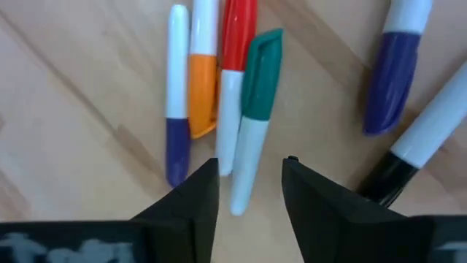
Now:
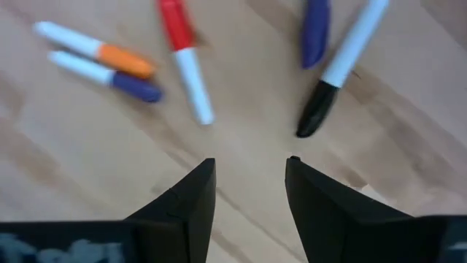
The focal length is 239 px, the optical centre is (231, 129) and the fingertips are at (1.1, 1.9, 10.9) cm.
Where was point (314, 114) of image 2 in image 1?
[382, 197]
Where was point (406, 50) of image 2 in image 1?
out of view
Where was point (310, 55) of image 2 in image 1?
[382, 117]
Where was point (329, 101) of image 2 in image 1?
[402, 185]
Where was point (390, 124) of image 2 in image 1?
out of view
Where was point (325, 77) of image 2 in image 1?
[397, 147]
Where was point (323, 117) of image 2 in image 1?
[390, 200]
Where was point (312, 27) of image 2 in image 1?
[389, 80]
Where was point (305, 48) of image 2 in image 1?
[371, 105]
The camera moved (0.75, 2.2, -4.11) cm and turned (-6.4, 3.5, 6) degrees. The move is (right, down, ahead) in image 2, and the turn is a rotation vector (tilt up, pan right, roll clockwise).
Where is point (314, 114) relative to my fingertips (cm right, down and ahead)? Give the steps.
In image 1: (382, 197)
Lens distortion: small
With the camera's turn undone = (382, 197) rotated by (6.4, -3.5, -6) degrees = (364, 153)
Parallax in x = 364 - 314 = 50 px
Pixels from centre = 364 - 231 = 133 px
Depth = (focal length · move right - pixels from centre · move ahead) / parallax = (239 · 0.75 - 133 · (-4.11)) / 50 = (179.25 - (-546.63)) / 50 = 725.88 / 50 = 14.5 cm
Right of the camera = (x - centre x) · depth / focal length = (314 - 231) · 14.5 / 239 = 5.0 cm
Down from the camera = (y - centre y) · depth / focal length = (114 - 129) · 14.5 / 239 = -0.9 cm
Offset = (right, down, depth) - fingertips = (5.0, -0.9, 14.5) - (1.1, 1.9, 10.9) = (3.9, -2.8, 3.6) cm
Between the fingers? no
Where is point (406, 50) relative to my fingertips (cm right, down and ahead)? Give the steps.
In image 1: out of view, so can't triangulate
Depth by eye ≈ 13.6 cm
Right of the camera ≈ 10.1 cm
Down from the camera ≈ -4.6 cm
Offset = (right, down, depth) - fingertips = (10.1, -4.6, 13.6) - (1.1, 1.9, 10.9) = (9.0, -6.5, 2.7) cm
Between the fingers? no
